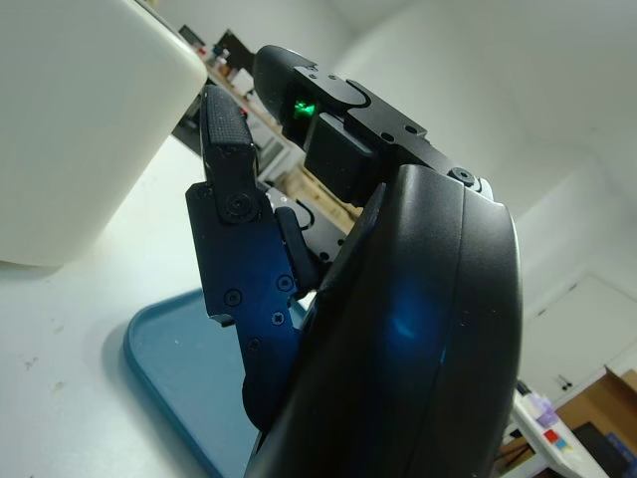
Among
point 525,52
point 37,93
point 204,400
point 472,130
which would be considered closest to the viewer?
point 37,93

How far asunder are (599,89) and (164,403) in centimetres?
363.2

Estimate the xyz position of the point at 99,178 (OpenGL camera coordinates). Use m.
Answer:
(-0.116, 0.031, -0.165)

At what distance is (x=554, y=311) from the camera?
10.895 ft

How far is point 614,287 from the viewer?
9.948ft

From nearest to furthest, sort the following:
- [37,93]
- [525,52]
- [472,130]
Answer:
1. [37,93]
2. [525,52]
3. [472,130]

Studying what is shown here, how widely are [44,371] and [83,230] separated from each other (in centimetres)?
8.0

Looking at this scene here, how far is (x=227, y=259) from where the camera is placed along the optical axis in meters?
0.076

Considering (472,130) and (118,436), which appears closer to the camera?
(118,436)

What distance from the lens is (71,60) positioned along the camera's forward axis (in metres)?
0.126

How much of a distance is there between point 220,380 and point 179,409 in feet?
0.133

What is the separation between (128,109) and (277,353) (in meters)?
0.145

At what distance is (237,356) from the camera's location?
0.825 feet

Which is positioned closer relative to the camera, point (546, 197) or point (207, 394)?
point (207, 394)

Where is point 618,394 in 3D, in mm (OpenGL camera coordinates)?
(2621, -1357, -2397)

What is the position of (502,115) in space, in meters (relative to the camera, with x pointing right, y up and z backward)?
(2.239, 1.368, -3.421)

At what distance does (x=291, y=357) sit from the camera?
71 mm

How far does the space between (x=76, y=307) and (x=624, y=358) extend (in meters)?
4.001

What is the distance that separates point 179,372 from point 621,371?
3856 millimetres

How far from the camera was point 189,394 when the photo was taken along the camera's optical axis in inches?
7.59

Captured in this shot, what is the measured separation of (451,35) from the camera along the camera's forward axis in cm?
321.8

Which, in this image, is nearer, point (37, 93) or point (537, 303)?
point (37, 93)

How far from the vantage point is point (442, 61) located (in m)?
3.306
